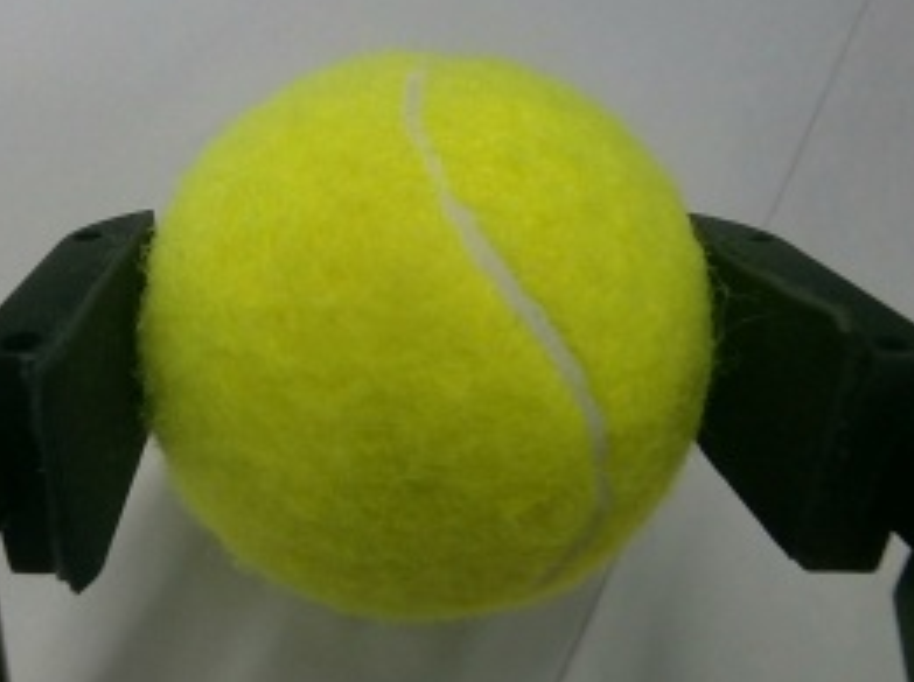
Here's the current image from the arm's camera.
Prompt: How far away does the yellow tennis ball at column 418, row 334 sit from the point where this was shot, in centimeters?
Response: 7.5 centimeters.

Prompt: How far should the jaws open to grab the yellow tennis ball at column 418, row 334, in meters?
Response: 0.067 meters.

